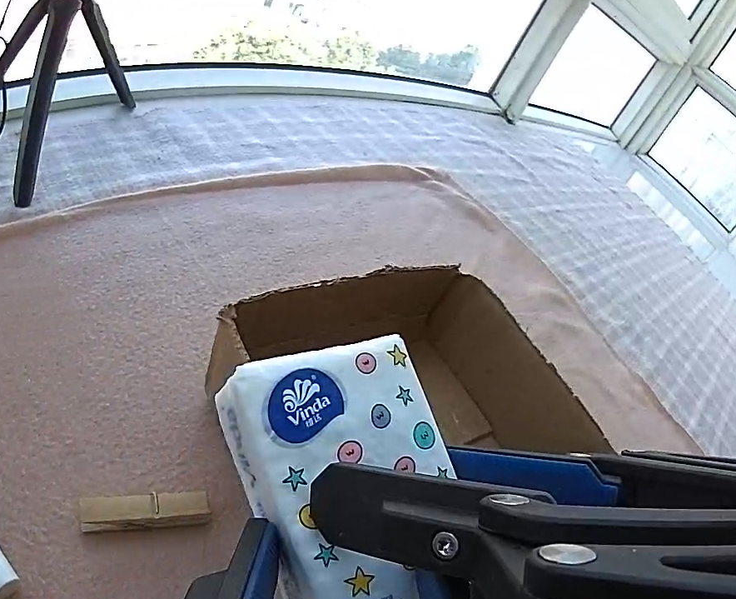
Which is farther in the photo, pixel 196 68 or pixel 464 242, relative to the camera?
pixel 196 68

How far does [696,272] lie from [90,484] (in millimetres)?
1009

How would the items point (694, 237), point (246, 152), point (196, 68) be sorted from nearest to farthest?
point (246, 152) < point (196, 68) < point (694, 237)

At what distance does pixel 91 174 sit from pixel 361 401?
0.348 meters

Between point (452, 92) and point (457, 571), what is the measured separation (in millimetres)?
876

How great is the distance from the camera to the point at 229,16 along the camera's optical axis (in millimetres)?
519

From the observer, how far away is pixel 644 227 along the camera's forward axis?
0.852m

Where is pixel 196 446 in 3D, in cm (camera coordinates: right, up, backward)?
(-8.5, -7.1, -23.6)

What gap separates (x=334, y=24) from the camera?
24.36 inches

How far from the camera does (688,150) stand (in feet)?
4.400

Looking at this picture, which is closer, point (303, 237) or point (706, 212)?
point (303, 237)

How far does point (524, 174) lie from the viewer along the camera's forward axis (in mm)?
728

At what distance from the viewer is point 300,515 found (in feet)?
0.348

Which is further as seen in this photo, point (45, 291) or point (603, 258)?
point (603, 258)

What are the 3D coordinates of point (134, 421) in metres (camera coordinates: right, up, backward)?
(-0.117, -0.058, -0.231)

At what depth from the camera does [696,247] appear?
0.997 meters

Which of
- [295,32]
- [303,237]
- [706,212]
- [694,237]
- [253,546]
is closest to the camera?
[253,546]

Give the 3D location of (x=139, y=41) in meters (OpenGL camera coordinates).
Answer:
(-0.237, 0.292, -0.467)

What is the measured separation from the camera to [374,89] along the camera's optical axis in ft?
2.296

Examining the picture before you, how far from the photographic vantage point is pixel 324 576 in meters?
0.100

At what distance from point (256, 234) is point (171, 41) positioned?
1.008 feet

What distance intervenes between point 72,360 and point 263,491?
18.8 centimetres

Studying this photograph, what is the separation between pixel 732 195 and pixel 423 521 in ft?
5.481
